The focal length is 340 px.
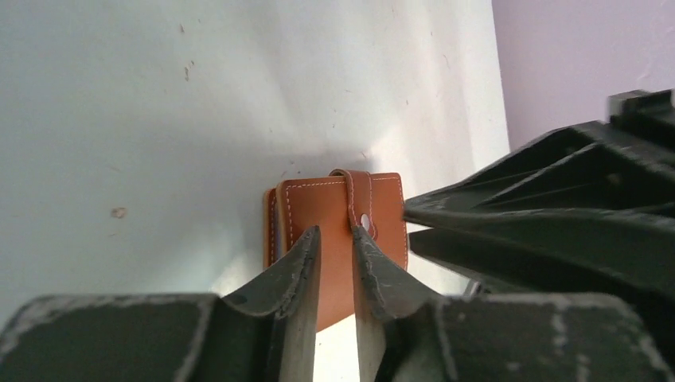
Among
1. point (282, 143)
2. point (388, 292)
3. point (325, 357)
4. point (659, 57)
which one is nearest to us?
point (388, 292)

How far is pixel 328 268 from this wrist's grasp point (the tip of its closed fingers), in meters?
0.025

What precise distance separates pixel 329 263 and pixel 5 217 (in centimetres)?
11.6

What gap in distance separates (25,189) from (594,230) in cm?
15.9

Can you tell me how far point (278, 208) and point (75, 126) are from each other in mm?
74

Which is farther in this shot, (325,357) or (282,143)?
(325,357)

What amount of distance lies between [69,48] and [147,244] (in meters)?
0.065

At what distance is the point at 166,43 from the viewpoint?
0.123m

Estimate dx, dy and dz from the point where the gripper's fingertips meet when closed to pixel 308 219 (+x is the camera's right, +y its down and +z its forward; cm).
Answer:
(-1.2, -0.6, 0.4)

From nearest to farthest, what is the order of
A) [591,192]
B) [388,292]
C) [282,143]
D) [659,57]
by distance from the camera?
[388,292] → [591,192] → [282,143] → [659,57]

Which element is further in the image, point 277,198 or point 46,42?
point 277,198

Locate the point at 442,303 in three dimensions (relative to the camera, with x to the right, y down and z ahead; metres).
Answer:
(0.010, 0.011, 0.033)

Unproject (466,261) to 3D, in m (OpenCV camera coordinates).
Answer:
(0.054, 0.029, 0.145)

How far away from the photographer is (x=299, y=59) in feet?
0.575

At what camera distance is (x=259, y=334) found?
46mm

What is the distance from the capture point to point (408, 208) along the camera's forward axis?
156 millimetres

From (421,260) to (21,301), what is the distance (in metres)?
0.251

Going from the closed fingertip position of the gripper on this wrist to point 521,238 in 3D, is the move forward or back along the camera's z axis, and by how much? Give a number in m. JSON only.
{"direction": "back", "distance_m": 0.033}

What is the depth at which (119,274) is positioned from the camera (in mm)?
111

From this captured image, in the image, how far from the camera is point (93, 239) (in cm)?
10.6

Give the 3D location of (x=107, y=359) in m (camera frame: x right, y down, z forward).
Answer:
(-0.020, 0.015, 0.030)

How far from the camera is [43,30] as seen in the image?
96 mm

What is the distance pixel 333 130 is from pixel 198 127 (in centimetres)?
8.2

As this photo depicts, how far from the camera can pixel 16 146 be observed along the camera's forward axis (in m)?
0.092

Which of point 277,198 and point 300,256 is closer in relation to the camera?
point 300,256

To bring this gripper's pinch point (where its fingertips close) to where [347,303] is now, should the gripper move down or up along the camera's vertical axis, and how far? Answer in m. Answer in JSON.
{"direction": "down", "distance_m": 0.040}

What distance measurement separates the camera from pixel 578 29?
0.476 metres
